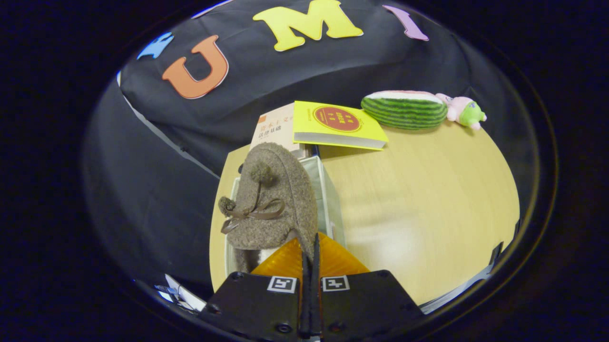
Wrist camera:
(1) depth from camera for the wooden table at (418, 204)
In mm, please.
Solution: approx. 288 mm
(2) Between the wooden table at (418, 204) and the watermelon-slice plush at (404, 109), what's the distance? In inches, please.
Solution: approx. 12 in
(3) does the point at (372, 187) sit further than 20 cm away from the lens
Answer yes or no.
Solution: yes
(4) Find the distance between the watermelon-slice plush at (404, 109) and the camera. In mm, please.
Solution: approx. 330 mm
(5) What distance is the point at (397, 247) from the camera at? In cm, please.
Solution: approx. 25 cm
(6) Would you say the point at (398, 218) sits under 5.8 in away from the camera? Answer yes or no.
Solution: no
